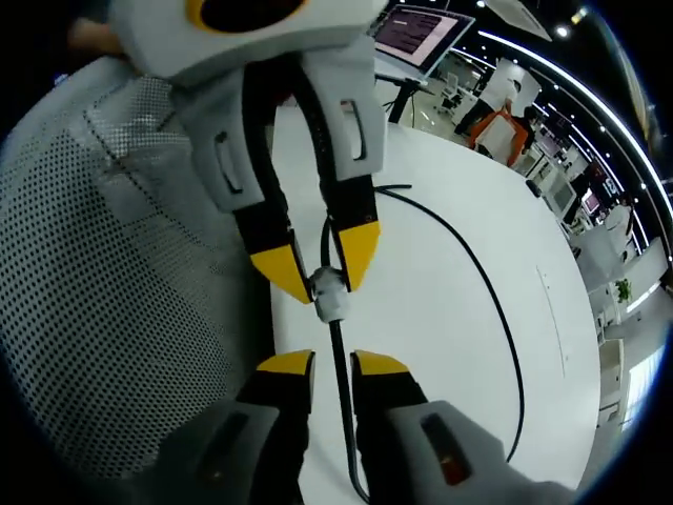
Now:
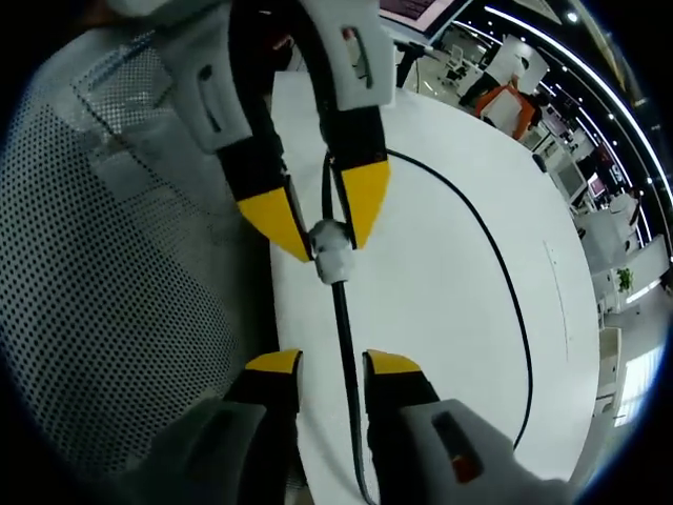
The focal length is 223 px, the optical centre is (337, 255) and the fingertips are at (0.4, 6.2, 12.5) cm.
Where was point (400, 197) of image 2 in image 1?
[393, 233]
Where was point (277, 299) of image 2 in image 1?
[274, 317]
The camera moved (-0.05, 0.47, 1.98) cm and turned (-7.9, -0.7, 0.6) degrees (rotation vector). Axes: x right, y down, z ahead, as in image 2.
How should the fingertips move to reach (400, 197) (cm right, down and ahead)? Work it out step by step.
Same point in image 1: (393, 233)
Lens distortion: small
Corrected for the turn = (393, 233) rotated by (7.9, 0.7, -0.6) degrees = (397, 201)
Parallax in y = 201 − 197 = 4 px, too small to triangulate
Depth ≈ 26.1 cm
Right of the camera ≈ 7.7 cm
Down from the camera ≈ -7.2 cm
From the fingertips = (right, down, depth) − fingertips = (7.7, -7.2, 26.1) − (0.4, 6.2, 12.5) = (7.3, -13.4, 13.6) cm
Between the fingers? no
